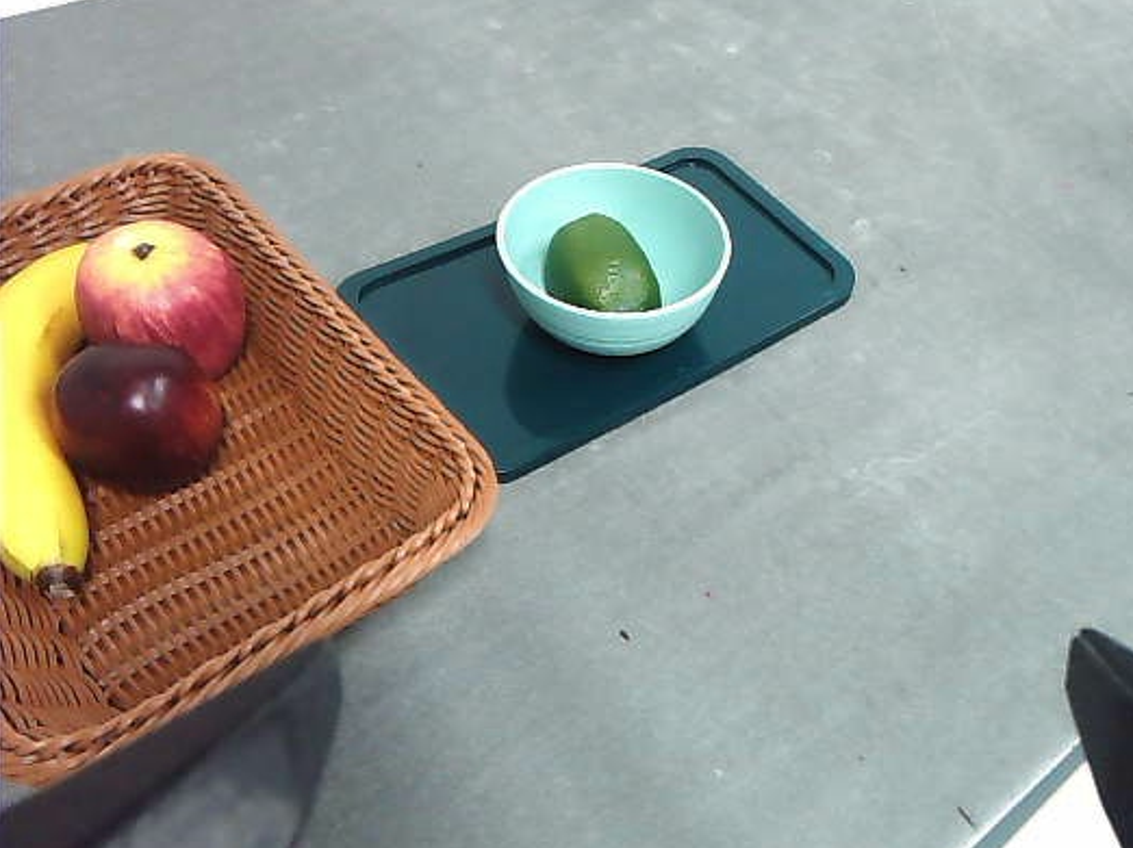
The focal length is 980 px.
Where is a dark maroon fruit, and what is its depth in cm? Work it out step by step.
Pixel: (139, 415)
Edge pixels: (138, 345), (138, 491)
Size in the image = 491 - 345 = 146 px
Physical size ≈ 6.3 cm
Depth = focal length × physical size / size in the image = 980 × 6.3 / 146 = 42.3 cm
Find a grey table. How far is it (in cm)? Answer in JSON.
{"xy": [910, 469], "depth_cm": 50.9}
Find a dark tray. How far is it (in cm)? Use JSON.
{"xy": [769, 285], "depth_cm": 58.2}
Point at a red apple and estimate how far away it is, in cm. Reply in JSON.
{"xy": [161, 293], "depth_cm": 43.2}
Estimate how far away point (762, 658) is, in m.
0.433
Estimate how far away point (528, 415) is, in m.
0.501
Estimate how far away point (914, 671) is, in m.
0.437
